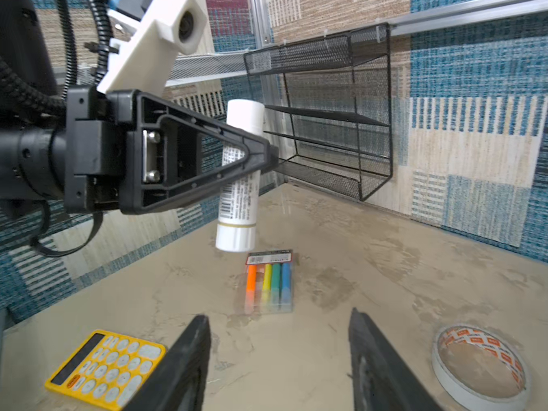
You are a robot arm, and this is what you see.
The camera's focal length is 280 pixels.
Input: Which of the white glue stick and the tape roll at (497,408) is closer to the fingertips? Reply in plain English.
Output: The white glue stick is nearer.
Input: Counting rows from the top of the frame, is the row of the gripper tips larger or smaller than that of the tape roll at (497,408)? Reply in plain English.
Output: The row number is smaller for the gripper tips.
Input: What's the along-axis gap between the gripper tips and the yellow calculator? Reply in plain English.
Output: The yellow calculator: 0.168 m.
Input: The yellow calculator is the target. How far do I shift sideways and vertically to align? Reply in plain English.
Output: I'd say 0.237 m left and 0.306 m down.
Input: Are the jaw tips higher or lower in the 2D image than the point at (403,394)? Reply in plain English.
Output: In the 2D image, the jaw tips appear higher than the point at (403,394).
